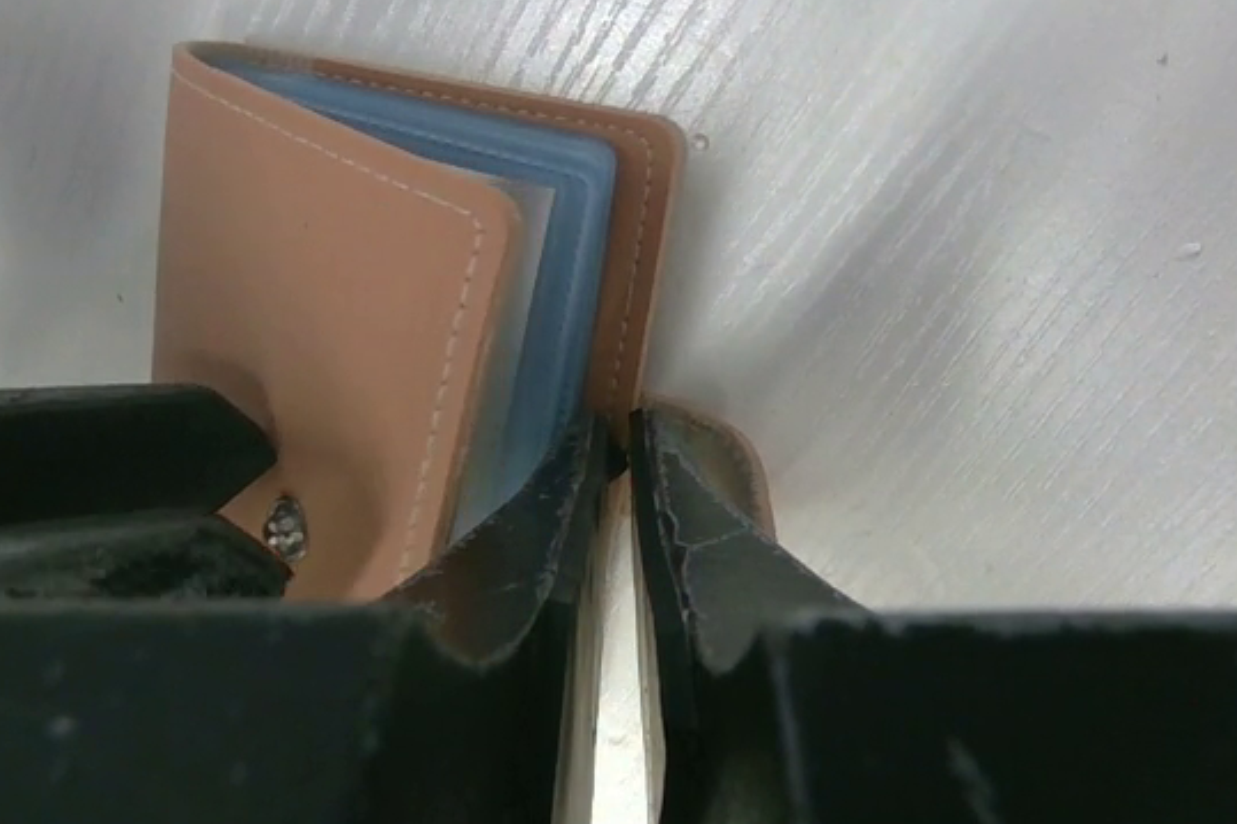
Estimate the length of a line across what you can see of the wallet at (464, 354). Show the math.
Physical size ≈ 6.9 cm
Edges: (156, 301), (638, 385)
Size in the image = √((638 - 156)² + (385 - 301)²) = 489 px
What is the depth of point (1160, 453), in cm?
13.4
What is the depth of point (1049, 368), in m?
0.14
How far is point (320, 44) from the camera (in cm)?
15.1
